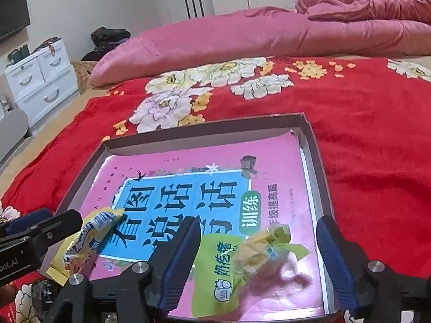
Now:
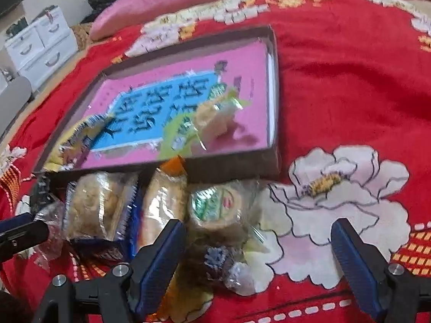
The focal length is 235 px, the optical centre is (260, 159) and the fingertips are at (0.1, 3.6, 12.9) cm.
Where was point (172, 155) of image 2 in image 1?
[222, 315]
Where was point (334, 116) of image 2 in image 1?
[387, 243]
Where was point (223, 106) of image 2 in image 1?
[275, 253]
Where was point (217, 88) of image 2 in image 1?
[250, 199]
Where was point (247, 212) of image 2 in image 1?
out of view
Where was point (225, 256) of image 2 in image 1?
out of view
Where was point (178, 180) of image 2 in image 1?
out of view
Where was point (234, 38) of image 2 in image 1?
[261, 127]
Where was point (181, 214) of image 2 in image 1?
out of view
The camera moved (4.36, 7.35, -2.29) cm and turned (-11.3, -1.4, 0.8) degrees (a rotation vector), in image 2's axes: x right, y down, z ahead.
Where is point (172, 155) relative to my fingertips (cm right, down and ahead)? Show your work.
Same point in image 1: (222, 315)
Lens distortion: too large to triangulate
Depth by eye ≈ 17.0 cm
Right of the camera ≈ -6.6 cm
Down from the camera ≈ -0.3 cm
From the fingertips = (right, down, depth) − fingertips = (-6.6, -0.3, 17.0) − (0.1, 3.6, 12.9) = (-6.7, -3.9, 4.1) cm
If I closed now, would that point be between the fingertips? no
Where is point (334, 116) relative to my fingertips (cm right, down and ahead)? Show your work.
Same point in image 1: (387, 243)
Lens distortion: too large to triangulate
Depth by eye ≈ 19.2 cm
Right of the camera ≈ 6.4 cm
Down from the camera ≈ -3.7 cm
From the fingertips = (right, down, depth) − fingertips = (6.4, -3.7, 19.2) − (0.1, 3.6, 12.9) = (6.3, -7.3, 6.3) cm
If I closed now, would that point be between the fingertips? no
